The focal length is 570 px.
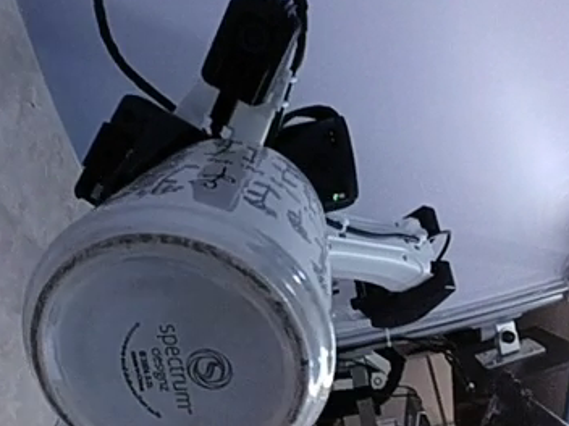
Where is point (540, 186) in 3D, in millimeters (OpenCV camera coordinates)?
(411, -34, 856)

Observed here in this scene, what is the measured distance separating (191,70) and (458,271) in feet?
1.77

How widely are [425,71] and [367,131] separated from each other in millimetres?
119

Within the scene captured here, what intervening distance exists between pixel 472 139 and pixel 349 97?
0.655ft

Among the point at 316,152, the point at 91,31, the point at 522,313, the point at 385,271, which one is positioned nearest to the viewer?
the point at 316,152

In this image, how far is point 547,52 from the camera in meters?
0.75

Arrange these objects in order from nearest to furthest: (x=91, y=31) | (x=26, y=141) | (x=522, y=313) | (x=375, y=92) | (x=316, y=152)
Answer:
(x=316, y=152) < (x=26, y=141) < (x=91, y=31) < (x=375, y=92) < (x=522, y=313)

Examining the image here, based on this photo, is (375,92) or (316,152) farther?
(375,92)

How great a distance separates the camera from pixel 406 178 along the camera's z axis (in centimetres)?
84.3

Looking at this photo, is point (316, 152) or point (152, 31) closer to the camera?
point (316, 152)

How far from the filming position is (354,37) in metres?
0.74

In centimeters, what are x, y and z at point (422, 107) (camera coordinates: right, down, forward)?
(19.8, -14.7, 78.8)

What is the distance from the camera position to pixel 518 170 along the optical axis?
2.756 ft

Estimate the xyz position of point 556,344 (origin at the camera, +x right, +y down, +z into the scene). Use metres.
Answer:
(0.490, 0.244, 0.937)

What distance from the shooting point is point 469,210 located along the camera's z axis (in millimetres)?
873

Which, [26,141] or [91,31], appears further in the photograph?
[91,31]

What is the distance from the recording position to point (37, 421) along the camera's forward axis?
1.714 feet

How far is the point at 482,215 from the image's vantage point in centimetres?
87.8

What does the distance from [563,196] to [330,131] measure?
2.156 feet

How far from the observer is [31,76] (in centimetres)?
64.4

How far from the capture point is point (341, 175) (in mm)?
374

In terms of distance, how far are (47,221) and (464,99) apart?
58.4cm

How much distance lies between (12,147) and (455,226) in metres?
0.66
